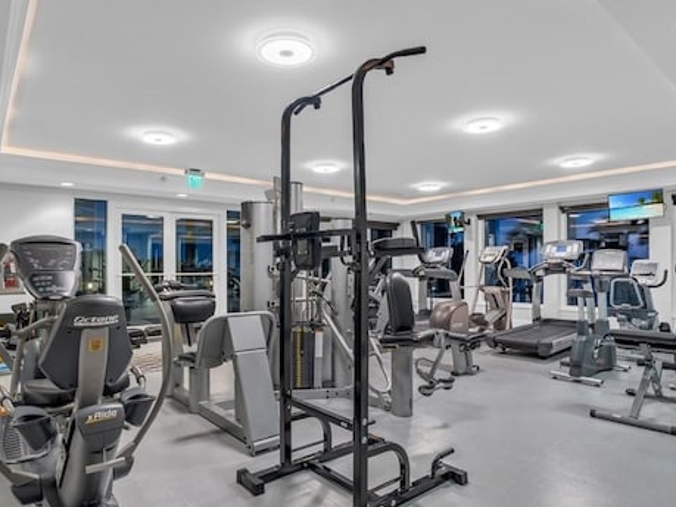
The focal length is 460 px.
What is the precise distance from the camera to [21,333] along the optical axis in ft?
6.30

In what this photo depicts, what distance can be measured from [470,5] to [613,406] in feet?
11.4

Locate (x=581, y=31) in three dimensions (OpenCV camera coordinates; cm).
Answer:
(147, -135, 292)

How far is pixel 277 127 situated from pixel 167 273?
4.14 metres

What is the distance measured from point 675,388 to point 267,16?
487cm

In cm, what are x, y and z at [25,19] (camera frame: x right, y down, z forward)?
(-175, -130, 252)

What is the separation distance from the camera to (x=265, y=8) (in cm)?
255

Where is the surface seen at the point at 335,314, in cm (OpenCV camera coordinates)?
(-3, 57, 425)

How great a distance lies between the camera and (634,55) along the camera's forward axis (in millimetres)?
3274

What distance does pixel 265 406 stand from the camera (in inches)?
124

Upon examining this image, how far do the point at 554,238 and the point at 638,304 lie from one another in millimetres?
2162

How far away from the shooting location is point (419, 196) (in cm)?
958

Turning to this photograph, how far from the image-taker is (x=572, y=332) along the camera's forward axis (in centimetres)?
697

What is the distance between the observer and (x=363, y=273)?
82.3 inches

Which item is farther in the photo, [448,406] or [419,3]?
[448,406]

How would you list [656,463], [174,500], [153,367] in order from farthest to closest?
[153,367] → [656,463] → [174,500]

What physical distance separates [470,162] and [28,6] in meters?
5.43

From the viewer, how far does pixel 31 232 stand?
6.63 m

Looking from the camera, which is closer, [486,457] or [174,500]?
[174,500]

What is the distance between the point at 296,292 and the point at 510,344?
338cm

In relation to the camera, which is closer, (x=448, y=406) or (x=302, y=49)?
(x=302, y=49)

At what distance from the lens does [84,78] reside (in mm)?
3401

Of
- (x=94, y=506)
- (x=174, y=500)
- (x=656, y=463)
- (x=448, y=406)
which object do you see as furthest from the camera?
(x=448, y=406)
